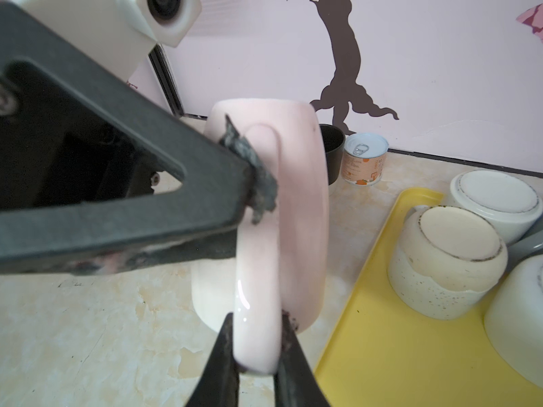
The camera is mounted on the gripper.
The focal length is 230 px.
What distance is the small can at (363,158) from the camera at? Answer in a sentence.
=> The distance between the lens and the small can at (363,158) is 40.1 cm.
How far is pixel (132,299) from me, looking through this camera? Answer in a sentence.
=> The scene depth at pixel (132,299) is 34.6 cm.
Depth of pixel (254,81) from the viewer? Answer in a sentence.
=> The picture puts pixel (254,81) at a depth of 61.1 cm.
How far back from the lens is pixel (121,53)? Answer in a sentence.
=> Along the camera's viewing axis, pixel (121,53) is 10.2 cm out.
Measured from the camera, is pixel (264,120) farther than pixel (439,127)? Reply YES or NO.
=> NO
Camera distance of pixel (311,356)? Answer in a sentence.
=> The distance from the camera to pixel (311,356) is 27.2 cm.
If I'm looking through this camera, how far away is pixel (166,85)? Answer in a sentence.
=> The distance between the lens and pixel (166,85) is 74.9 cm.
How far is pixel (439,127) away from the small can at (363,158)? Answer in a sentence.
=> distance from pixel (439,127) to the small can at (363,158) is roughly 20.0 cm
